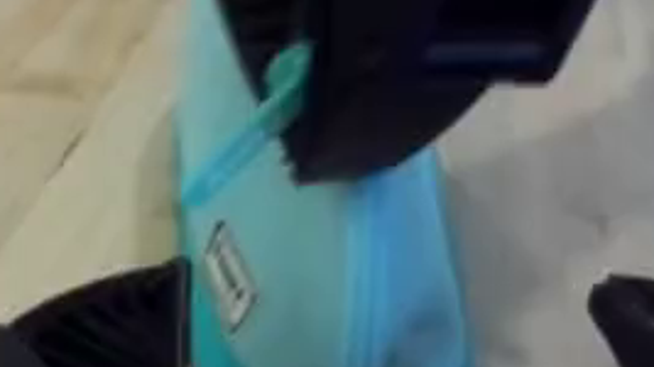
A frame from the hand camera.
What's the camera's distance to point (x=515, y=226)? 37.5cm
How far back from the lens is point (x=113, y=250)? 32.7cm
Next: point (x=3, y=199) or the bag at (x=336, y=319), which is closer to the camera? the bag at (x=336, y=319)
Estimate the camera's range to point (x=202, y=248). 24.0cm
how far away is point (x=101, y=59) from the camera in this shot 44.7cm
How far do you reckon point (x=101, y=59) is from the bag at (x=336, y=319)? 28.1cm
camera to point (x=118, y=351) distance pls 15.0cm
